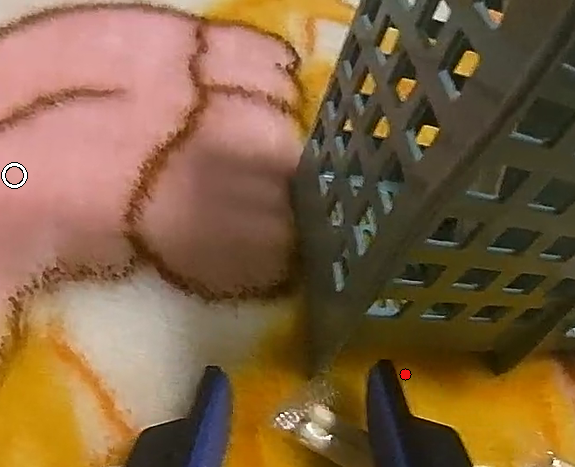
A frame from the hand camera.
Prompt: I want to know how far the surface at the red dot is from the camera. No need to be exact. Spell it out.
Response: fourteen centimetres

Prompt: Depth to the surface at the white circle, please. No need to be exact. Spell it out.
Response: fourteen centimetres

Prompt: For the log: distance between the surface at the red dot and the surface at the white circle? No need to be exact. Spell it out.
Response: twelve centimetres

